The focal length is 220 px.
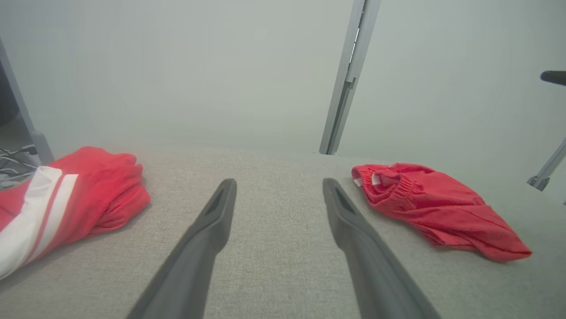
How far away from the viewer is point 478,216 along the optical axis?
25.4 cm

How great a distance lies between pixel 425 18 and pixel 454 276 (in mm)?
685

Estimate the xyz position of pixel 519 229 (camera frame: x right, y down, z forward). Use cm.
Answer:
(36.2, 9.0, 31.3)

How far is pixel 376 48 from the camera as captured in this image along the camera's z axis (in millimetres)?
627

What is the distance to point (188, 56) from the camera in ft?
1.96

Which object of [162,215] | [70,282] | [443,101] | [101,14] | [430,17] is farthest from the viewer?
[443,101]

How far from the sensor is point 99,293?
0.17 meters

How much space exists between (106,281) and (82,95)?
70.0 cm

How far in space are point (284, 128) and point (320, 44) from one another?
265 mm

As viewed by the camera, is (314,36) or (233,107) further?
(233,107)

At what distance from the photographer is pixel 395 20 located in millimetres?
591

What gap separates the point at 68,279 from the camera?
0.18m

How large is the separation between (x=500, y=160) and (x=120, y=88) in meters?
1.39

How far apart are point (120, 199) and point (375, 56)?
0.71 metres

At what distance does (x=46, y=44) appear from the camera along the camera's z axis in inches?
21.55

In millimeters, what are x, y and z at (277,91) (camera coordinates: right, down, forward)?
(-16, -239, 666)

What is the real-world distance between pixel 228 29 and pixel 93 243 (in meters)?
0.58

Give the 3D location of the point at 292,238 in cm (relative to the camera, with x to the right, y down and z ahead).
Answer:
(1.1, 7.7, 24.7)

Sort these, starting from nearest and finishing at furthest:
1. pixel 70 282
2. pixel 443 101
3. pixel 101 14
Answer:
pixel 70 282
pixel 101 14
pixel 443 101

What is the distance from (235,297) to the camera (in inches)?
7.38

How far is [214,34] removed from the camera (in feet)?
1.89

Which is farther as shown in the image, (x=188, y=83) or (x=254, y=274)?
(x=188, y=83)

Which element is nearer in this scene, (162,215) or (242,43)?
(162,215)
